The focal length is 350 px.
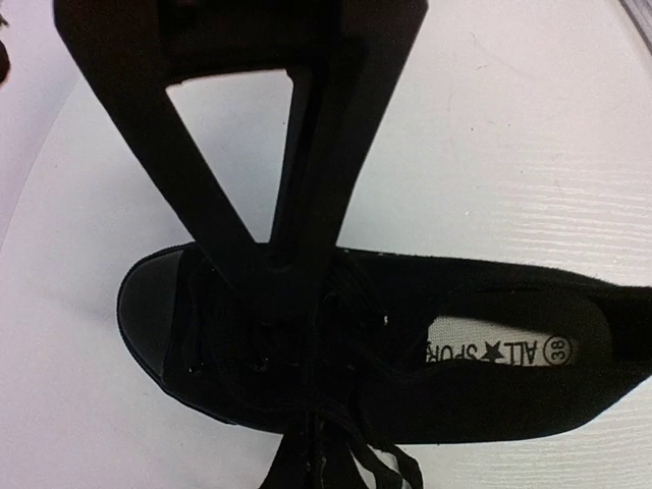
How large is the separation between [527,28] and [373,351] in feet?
0.816

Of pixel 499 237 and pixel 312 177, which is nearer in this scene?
pixel 312 177

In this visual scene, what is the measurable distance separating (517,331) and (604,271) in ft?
0.214

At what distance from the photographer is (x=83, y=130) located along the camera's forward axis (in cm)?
34.5

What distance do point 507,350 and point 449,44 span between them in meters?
0.201

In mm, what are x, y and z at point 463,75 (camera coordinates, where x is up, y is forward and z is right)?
(104, 193, 93)

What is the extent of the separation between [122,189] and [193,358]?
193 millimetres

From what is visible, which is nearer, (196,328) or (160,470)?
(196,328)

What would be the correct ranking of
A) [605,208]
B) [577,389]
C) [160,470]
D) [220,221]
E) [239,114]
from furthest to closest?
[239,114], [160,470], [605,208], [577,389], [220,221]

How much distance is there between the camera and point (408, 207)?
0.175m

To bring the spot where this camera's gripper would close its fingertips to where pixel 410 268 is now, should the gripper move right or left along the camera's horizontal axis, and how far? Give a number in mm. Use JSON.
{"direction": "right", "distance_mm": 29}

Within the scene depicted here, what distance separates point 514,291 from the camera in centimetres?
11.8

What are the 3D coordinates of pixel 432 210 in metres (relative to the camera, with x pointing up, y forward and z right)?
(0.014, 0.170, 0.059)

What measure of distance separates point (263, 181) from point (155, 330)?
0.361ft

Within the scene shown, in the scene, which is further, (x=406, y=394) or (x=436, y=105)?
(x=436, y=105)

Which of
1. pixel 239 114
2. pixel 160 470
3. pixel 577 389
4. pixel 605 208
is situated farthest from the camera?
pixel 239 114

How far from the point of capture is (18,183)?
39.9 centimetres

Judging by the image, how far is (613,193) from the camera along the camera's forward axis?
0.137 metres

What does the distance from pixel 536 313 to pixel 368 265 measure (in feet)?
0.234

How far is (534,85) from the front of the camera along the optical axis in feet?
0.569

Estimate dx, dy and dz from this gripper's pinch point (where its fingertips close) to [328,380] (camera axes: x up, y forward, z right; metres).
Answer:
(0.003, 0.019, 0.003)

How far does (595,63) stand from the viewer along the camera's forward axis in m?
0.163

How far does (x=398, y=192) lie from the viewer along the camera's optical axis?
0.180 metres

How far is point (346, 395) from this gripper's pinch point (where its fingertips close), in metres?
0.020

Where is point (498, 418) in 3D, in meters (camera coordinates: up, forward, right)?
(-0.060, 0.094, 0.060)

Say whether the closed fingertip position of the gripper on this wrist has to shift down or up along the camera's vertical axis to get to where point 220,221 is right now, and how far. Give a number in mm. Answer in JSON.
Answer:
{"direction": "up", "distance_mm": 55}

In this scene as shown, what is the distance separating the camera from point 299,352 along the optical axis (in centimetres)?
12.3
